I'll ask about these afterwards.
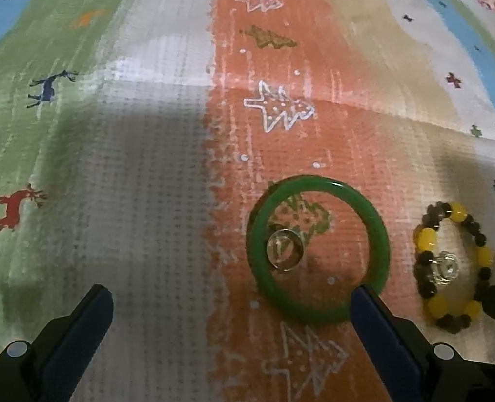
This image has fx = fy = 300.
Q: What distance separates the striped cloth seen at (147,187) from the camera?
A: 13.7 cm
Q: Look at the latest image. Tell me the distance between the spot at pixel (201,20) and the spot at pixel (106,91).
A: 9.4 cm
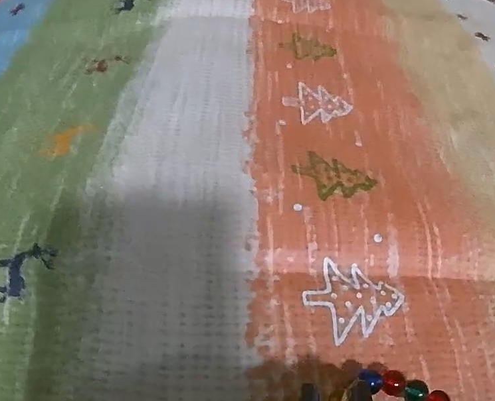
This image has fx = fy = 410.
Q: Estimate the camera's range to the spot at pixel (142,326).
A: 14.4 cm
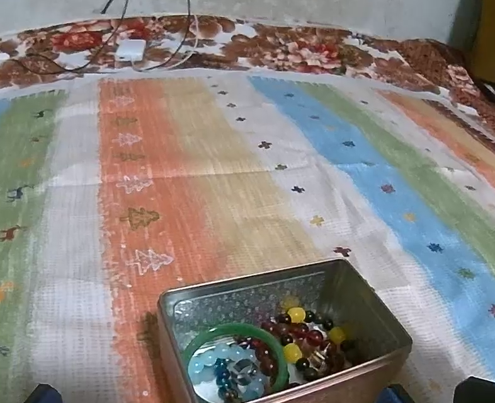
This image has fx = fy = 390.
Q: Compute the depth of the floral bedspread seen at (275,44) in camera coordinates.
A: 103.8 cm
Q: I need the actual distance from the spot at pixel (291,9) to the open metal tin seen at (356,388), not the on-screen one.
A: 119.9 cm
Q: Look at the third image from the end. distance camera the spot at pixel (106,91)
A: 15.3 cm
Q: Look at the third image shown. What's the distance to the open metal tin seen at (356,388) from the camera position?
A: 20.5 cm
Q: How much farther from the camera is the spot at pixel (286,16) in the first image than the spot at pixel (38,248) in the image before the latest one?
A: 5.4 cm
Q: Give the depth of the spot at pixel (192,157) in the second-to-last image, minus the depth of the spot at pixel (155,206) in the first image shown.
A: 6.6 cm
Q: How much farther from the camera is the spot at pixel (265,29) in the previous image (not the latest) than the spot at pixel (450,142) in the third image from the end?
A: 10.4 cm
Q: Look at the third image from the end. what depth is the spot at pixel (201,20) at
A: 19.3 cm
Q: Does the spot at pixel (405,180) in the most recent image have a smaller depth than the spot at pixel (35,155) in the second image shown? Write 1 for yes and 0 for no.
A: 0
